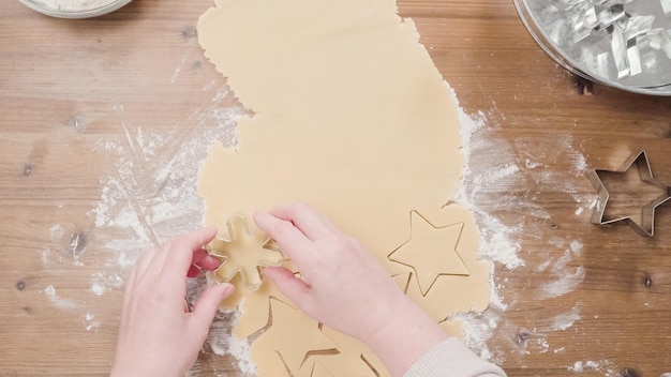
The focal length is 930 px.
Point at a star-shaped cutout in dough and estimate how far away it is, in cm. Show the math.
Location: (431, 252)
Edge pixels: (411, 211), (447, 274)
Size in pixels = sqrt((447 - 411)^2 + (274 - 211)^2) = 73 px
Actual size ≈ 6.7 cm
Distance from the camera = focal length * actual size / size in pixels = 930 * 6.7 / 73 = 85.4 cm
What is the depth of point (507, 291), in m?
0.87
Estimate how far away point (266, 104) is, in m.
0.86
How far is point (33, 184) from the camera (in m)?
0.85
